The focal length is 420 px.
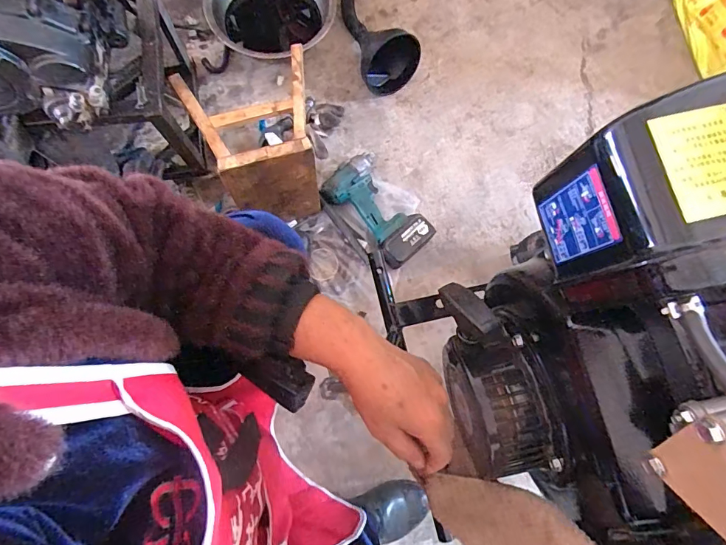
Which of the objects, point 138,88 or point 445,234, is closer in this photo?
point 138,88

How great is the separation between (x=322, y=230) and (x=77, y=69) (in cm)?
50.5

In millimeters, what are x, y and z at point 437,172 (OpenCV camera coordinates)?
(173, -233, 981)

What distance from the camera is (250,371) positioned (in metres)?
0.353

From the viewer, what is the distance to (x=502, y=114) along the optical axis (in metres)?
1.010

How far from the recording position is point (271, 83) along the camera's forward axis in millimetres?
998

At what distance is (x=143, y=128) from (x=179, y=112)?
88mm

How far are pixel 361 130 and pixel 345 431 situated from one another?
676 millimetres

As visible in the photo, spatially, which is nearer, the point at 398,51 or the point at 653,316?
the point at 653,316

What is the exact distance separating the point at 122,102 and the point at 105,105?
6.0cm

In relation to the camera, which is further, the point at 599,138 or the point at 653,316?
the point at 653,316

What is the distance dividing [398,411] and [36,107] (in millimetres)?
648

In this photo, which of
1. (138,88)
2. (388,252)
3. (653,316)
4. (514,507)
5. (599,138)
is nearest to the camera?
(599,138)

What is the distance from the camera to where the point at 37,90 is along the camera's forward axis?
0.555 metres

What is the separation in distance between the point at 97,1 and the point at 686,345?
2.582 feet

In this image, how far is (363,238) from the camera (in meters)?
0.923

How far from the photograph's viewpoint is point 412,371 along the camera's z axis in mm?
354

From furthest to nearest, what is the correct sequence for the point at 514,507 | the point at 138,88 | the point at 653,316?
the point at 138,88, the point at 514,507, the point at 653,316

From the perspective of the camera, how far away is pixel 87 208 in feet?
0.893

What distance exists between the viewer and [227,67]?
1.002m

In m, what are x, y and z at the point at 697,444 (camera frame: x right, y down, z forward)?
(0.175, 0.090, 0.227)

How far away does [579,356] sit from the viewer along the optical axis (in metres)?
0.370

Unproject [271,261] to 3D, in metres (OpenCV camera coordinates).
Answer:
(-0.075, -0.009, 0.345)
